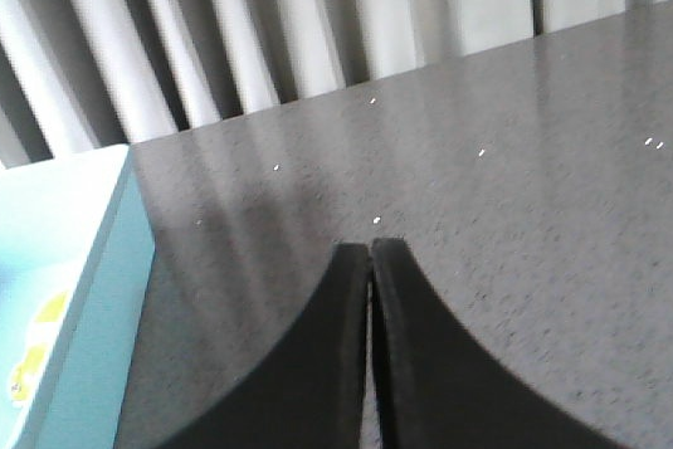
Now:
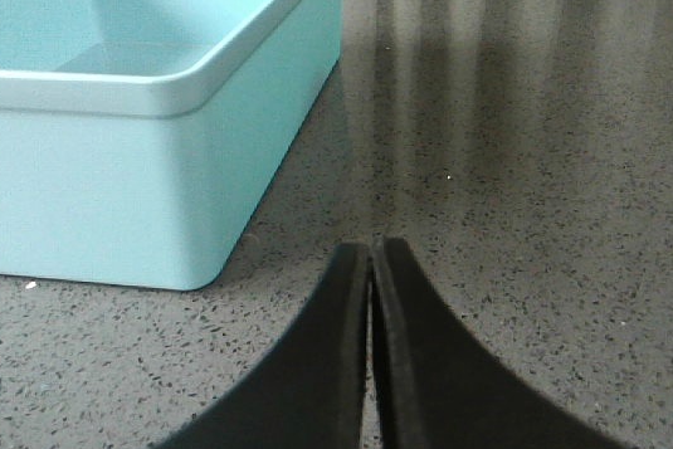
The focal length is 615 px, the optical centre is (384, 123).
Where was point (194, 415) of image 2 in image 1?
out of view
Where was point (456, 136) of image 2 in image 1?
[270, 316]
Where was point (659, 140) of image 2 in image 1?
[426, 266]
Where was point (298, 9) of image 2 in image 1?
[98, 269]
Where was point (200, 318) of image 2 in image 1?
out of view
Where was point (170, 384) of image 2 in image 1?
out of view
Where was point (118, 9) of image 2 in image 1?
out of view
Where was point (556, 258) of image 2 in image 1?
hidden
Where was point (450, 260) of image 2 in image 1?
out of view
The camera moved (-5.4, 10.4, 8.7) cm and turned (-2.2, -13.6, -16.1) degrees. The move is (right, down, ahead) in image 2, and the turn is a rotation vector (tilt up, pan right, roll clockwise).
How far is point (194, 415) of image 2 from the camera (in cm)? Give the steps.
In image 1: out of view, so can't triangulate
Depth by eye ≈ 21.2 cm
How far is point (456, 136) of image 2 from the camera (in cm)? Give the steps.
In image 1: (270, 316)
Lens distortion: small
Without the rotation = (270, 316) rotated by (2.2, 13.6, 16.1) degrees = (372, 269)
Parallax in y = 269 - 136 = 133 px
Pixels from centre = 269 - 123 = 146 px
Depth = (focal length · move down - pixels from centre · move ahead) / parallax = (615 · 10.4 - 146 · 8.7) / 133 = (6396 - 1270.2) / 133 = 5125.8 / 133 = 38.5 cm
